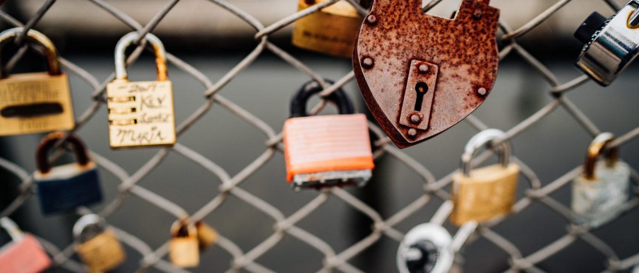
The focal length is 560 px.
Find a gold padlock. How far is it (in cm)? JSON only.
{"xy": [140, 102], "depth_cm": 30.1}
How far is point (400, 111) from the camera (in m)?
0.266
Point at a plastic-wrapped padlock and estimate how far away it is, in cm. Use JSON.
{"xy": [326, 143], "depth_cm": 30.2}
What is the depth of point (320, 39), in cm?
32.0
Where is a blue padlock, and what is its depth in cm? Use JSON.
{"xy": [66, 178], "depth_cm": 37.4}
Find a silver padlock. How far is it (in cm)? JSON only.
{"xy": [601, 184], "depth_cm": 37.6}
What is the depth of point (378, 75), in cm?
26.2
